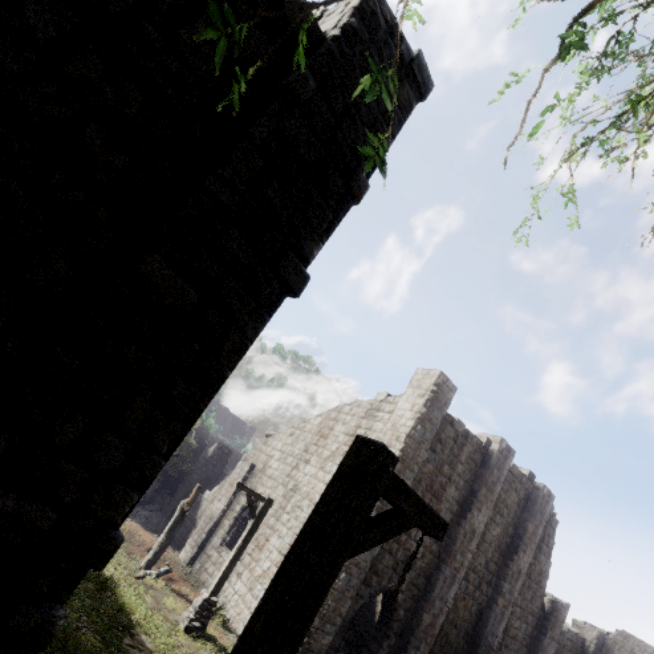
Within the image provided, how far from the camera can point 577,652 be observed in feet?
74.9

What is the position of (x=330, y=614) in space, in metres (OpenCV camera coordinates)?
(0.12, 9.88, 13.66)

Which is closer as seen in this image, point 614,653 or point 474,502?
point 474,502

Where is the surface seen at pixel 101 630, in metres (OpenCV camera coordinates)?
(-5.60, 7.57, 9.60)

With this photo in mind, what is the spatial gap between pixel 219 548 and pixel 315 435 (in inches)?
288

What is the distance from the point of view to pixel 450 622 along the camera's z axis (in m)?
17.4

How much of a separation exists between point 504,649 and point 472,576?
192 inches

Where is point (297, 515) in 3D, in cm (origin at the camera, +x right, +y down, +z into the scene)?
(-128, 823, 1760)

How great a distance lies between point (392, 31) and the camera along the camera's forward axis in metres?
5.03

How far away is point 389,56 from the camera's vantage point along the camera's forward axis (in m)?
5.04

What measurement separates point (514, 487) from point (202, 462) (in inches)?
714

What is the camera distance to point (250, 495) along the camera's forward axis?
46.3 ft

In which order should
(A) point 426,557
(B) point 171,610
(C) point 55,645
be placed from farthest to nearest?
(A) point 426,557, (B) point 171,610, (C) point 55,645

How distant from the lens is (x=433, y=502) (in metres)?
17.1

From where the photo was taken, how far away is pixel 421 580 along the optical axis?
54.3 ft

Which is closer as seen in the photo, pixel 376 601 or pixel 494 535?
pixel 494 535

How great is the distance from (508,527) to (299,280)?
20346 mm

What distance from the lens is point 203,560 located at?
65.4 feet

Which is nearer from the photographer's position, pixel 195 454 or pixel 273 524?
pixel 273 524

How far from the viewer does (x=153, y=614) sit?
12271 millimetres

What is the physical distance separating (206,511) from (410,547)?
12.1 meters

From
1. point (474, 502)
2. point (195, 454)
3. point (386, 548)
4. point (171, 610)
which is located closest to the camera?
point (171, 610)

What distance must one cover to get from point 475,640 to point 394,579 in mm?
6110
